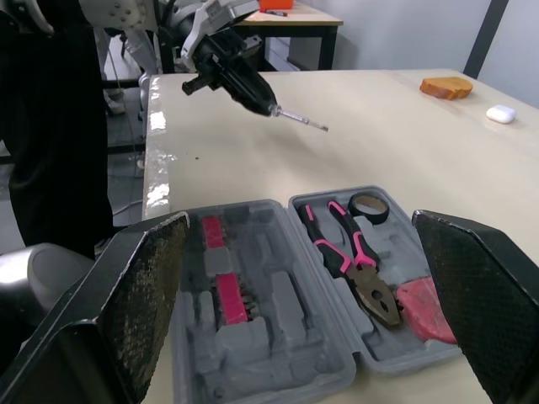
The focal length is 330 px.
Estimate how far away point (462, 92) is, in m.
0.68
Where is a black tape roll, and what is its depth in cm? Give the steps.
Position in the image: (360, 199)
Edge pixels: (350, 202), (387, 215)
Size in the image = √((387 - 350)² + (215 - 202)²) = 39 px
Actual size ≈ 4.1 cm
Distance from the camera = focal length × actual size / size in the image = 330 × 4.1 / 39 = 34.7 cm
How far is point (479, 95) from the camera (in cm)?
73.3
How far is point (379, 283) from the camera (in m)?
0.27
